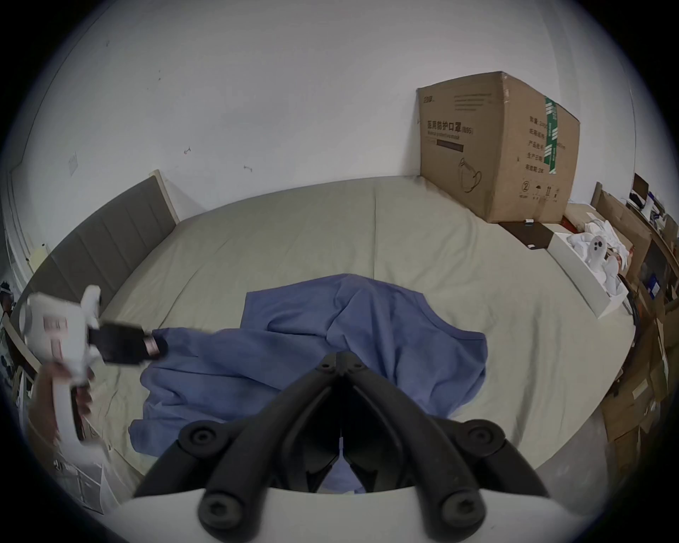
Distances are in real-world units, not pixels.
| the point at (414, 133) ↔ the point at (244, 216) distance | 94.3 cm. |
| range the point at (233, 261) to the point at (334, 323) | 36.4 cm. |
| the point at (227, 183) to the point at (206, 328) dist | 93.1 cm. |
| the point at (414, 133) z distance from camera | 84.8 cm. |
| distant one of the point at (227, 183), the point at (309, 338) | The point at (227, 183). |
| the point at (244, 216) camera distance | 76.9 cm. |
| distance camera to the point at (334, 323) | 31.0 cm. |
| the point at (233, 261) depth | 50.7 cm. |
